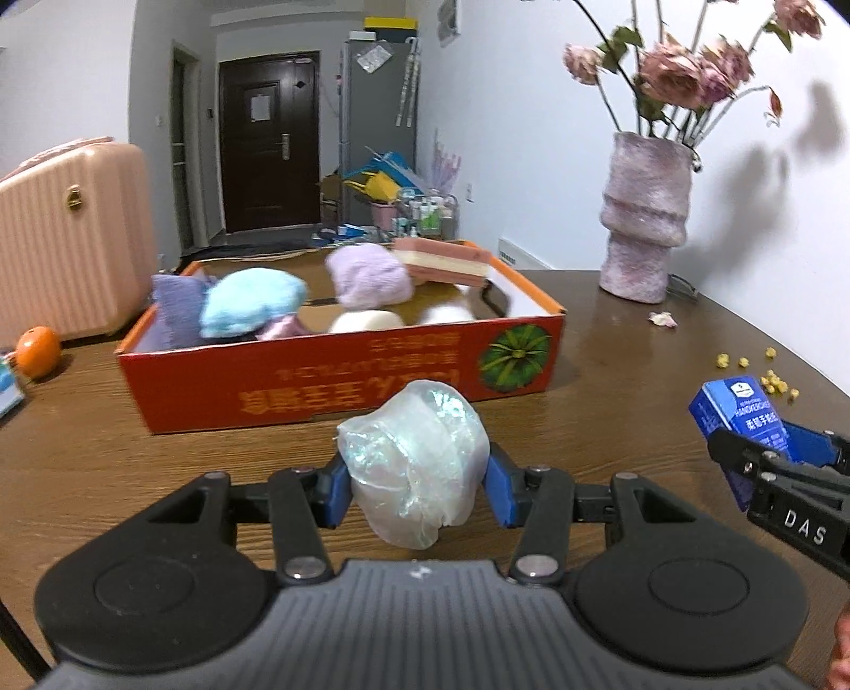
Tell me if the lavender plush located at (367, 274) would slide into a 11 centimeters opening without touching the sides.
Yes.
I'd like the distance from the camera to the red cardboard box.
About 25.0 centimeters.
I'd like to know the distance between the lavender plush located at (367, 274) and the red cardboard box located at (296, 379).
About 9.0 centimeters.
